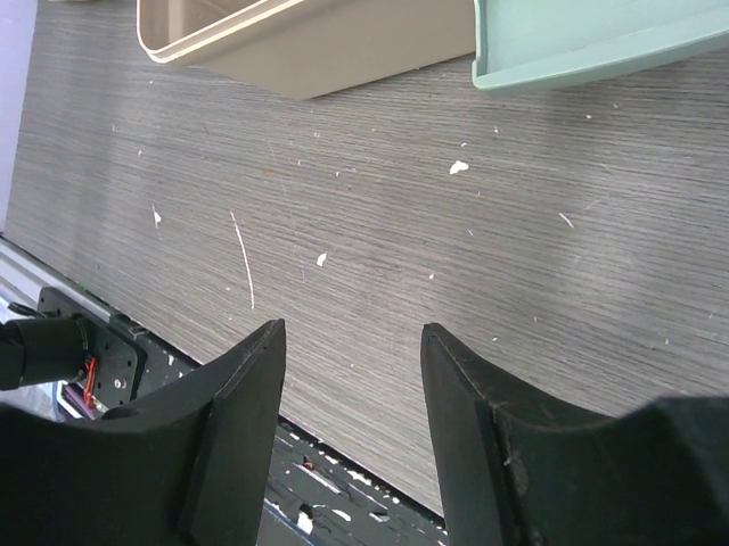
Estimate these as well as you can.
Q: Looking from the camera, how much further away is the spot at (66, 60) than the spot at (439, 118)? No need to be exact.
A: Approximately 24cm
Q: In this image, is the spot at (717, 324) over 10cm away from the camera? Answer yes or no.
A: Yes
Q: Distance, the spot at (187, 302) to the spot at (21, 333)? No need to be exact.
A: Approximately 16cm
Q: Which lies at the greater depth: the spot at (187, 302) or the spot at (90, 382)?
A: The spot at (90, 382)
